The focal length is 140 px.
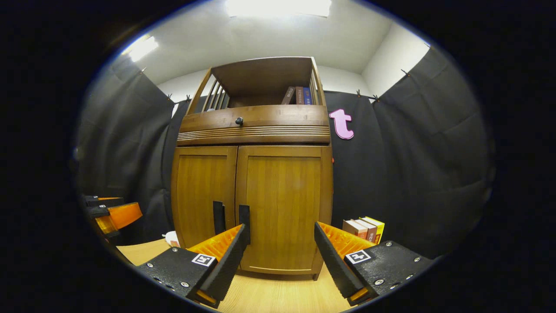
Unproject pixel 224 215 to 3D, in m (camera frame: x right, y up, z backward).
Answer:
(-0.174, -0.202, -0.387)

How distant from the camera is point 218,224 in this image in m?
0.35

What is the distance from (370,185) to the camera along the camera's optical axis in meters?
0.85

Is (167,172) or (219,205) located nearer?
(219,205)

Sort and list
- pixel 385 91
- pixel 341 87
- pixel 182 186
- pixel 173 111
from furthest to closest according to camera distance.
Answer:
pixel 341 87 > pixel 173 111 > pixel 385 91 > pixel 182 186

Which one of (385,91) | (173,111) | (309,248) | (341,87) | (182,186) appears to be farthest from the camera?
(341,87)

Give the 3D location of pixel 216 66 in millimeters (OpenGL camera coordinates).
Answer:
(-380, 640, -594)

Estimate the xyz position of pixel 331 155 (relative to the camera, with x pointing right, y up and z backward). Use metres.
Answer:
(0.157, 0.013, -0.393)

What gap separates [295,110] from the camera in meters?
0.46

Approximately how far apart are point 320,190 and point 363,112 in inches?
41.32

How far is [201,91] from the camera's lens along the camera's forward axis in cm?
58.1

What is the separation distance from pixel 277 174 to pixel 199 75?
2488 millimetres

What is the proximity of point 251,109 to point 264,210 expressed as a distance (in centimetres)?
39.0

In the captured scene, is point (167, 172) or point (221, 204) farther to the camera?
point (167, 172)

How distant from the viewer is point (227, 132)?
17.86 inches

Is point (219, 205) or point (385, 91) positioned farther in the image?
point (385, 91)

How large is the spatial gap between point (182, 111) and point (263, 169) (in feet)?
4.26

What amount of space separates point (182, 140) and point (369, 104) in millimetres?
1465

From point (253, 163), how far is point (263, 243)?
295 millimetres

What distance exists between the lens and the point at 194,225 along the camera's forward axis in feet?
1.29

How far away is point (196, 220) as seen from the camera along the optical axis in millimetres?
396

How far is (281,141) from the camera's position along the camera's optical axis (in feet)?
1.41

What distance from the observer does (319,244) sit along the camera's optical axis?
0.11 m
